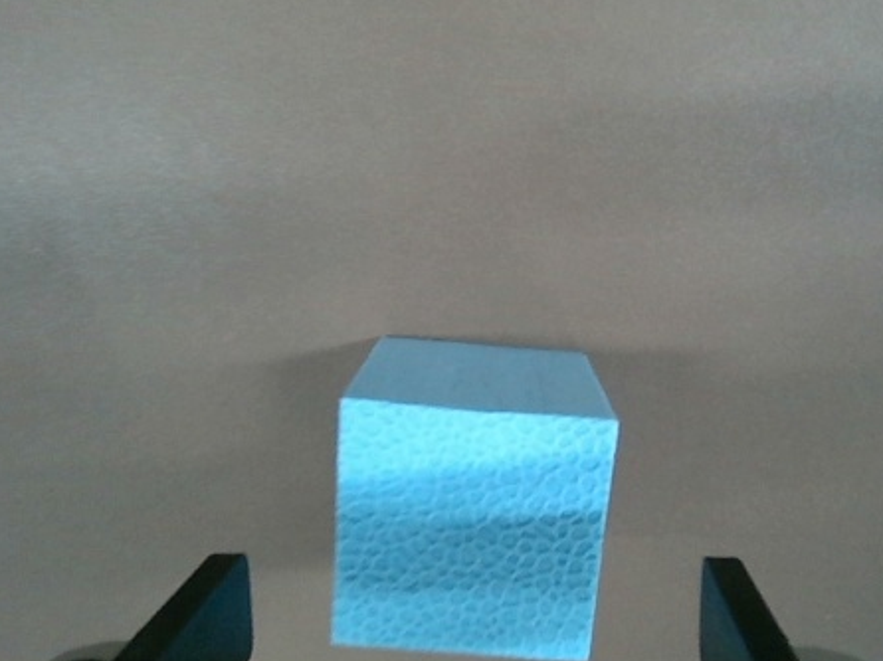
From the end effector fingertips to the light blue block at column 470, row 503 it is 2.1 centimeters.
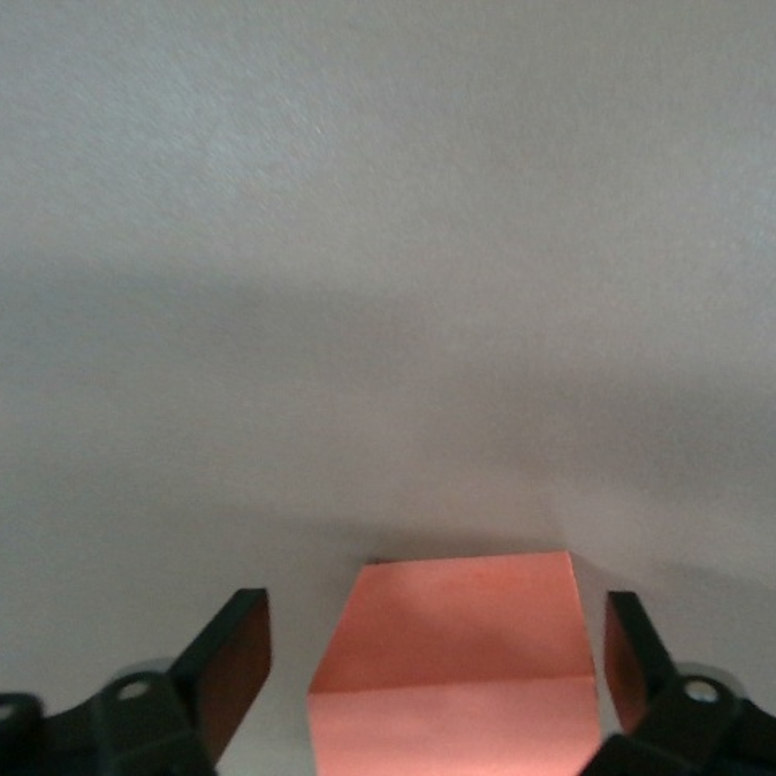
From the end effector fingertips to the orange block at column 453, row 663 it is 2.5 centimeters.
